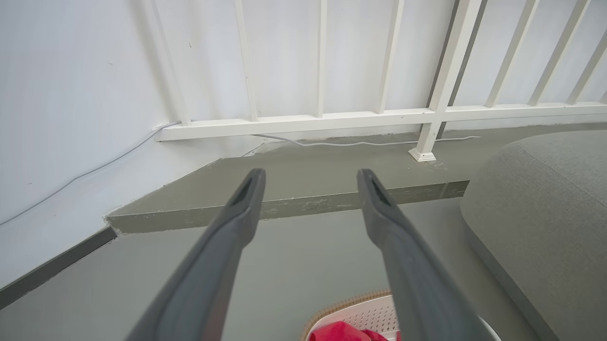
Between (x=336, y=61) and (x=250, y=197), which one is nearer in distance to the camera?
(x=250, y=197)

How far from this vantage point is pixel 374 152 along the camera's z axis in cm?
87.3

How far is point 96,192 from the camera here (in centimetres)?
57.0

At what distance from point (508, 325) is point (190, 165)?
92.5 cm

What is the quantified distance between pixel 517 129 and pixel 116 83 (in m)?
1.548

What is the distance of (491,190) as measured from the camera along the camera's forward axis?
48.3cm

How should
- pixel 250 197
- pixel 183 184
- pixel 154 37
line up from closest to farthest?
pixel 250 197 < pixel 154 37 < pixel 183 184

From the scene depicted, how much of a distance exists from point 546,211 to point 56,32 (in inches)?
37.59

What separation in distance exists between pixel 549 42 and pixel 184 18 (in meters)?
1.174

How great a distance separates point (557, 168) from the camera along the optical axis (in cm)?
38.1

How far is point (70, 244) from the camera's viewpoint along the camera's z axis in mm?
561

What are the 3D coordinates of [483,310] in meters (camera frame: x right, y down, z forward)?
(0.391, 0.324, 0.476)

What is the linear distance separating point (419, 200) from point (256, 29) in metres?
0.771

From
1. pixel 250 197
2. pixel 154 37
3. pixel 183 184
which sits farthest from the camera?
pixel 183 184

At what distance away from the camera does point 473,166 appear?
2.619ft

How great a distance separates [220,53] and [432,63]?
2.598 ft

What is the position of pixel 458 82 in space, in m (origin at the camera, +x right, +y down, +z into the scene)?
(0.606, -0.314, 0.884)

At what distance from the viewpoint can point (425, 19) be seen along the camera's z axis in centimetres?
79.9

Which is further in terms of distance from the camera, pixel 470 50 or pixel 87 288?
pixel 470 50

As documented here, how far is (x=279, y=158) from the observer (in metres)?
0.848

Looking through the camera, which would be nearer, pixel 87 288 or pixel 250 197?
pixel 250 197

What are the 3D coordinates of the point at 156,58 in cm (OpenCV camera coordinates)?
(-36.3, -25.9, 55.8)

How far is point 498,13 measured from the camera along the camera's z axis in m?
0.752
